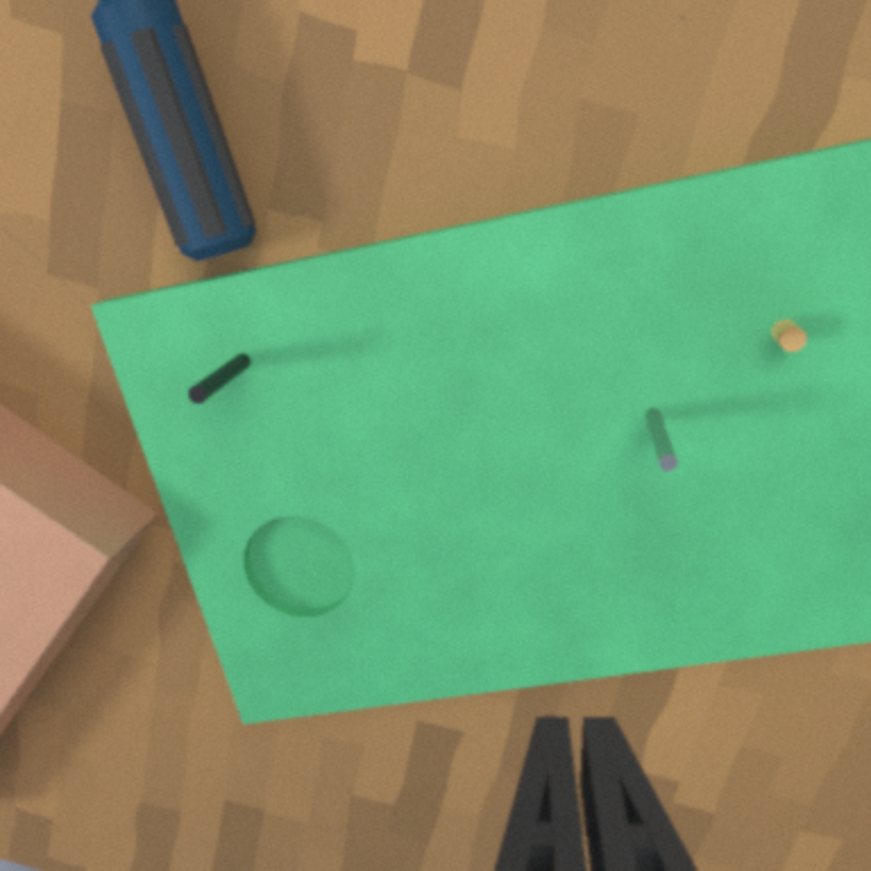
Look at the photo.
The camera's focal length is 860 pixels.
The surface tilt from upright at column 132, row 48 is 82°.
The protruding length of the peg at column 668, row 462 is 4 centimetres.
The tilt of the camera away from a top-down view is 21°.
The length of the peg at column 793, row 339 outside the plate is 1 centimetre.
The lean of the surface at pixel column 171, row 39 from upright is 38°.
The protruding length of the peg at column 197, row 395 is 3 centimetres.
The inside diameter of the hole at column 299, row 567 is 3 centimetres.
